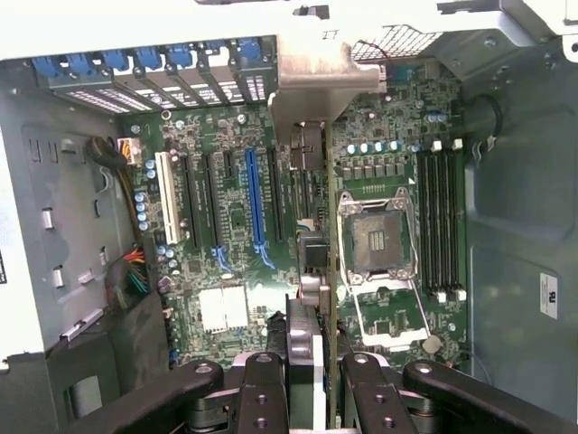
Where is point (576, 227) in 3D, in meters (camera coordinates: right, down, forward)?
(0.173, 0.004, 0.211)

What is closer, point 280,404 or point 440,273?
point 280,404

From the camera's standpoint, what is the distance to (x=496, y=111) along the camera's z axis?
284mm

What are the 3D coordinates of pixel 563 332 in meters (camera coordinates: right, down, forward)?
(0.181, 0.073, 0.231)

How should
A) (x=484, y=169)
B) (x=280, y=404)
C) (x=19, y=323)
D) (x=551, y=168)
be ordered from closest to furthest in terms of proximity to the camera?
1. (x=280, y=404)
2. (x=19, y=323)
3. (x=551, y=168)
4. (x=484, y=169)

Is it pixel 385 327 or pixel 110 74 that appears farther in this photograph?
pixel 385 327

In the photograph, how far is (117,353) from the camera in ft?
0.81

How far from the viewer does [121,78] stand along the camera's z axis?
228mm

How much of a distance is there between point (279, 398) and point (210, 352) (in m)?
0.30

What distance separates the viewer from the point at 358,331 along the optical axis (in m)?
0.36

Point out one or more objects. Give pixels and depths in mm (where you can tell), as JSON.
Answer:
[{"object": "green motherboard", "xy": [235, 217], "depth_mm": 346}, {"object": "gpu", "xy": [312, 252]}]

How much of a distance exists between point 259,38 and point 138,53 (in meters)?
0.07

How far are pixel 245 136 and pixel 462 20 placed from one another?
19.9cm

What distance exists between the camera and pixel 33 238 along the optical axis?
20.9 cm

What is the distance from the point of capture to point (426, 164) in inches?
13.54

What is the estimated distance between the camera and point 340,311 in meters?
0.36

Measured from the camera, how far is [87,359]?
228 mm

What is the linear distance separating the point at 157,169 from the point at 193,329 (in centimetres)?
16.2
